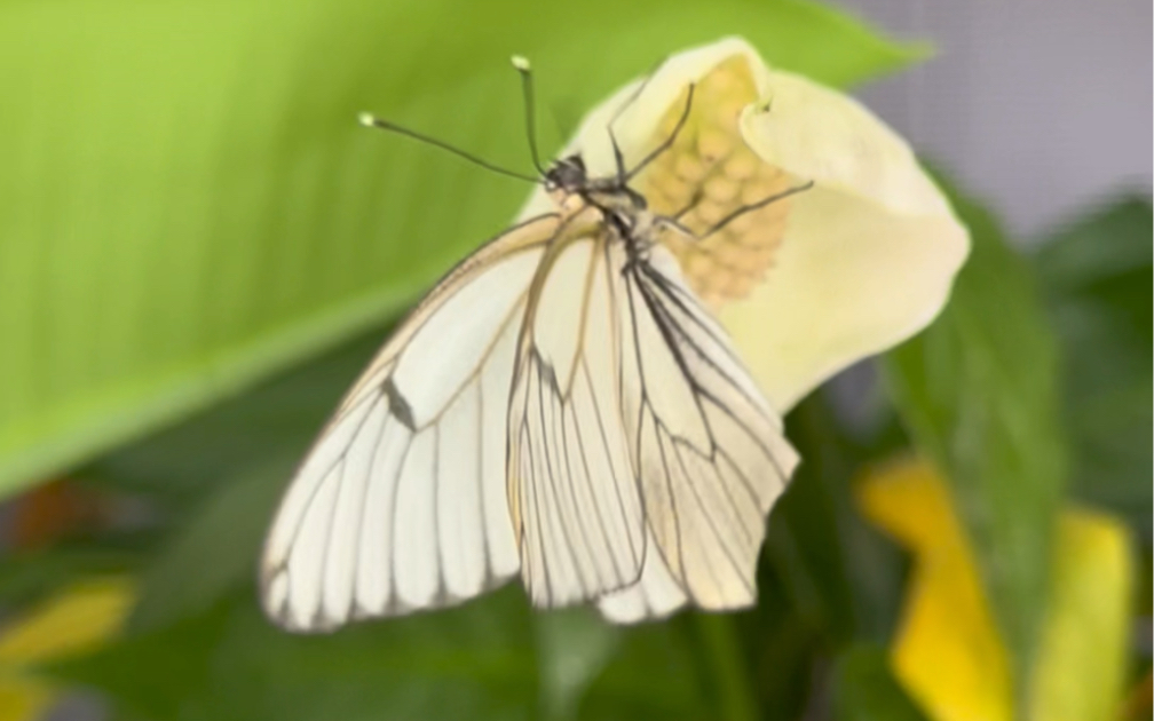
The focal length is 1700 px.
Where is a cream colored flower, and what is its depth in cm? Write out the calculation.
Pixel: (798, 243)
Endpoints: (631, 84), (918, 329)
Span in pixels = sqrt((918 - 631)^2 + (329 - 84)^2) = 377 px
True span: about 3.2 cm
Depth = focal length * true span / span in pixels = 1700 * 3.2 / 377 = 14.4 cm
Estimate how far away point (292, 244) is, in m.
0.182
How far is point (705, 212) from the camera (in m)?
0.142
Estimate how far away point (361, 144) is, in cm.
17.6
